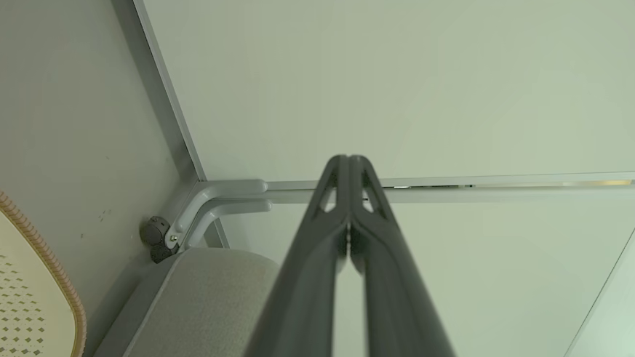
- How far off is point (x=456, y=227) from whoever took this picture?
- Somewhere near 975 millimeters.
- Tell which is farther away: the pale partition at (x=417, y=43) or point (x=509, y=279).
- That's point (x=509, y=279).
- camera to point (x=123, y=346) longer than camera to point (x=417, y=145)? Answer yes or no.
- no
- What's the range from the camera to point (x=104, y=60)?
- I'd say 695 millimeters.
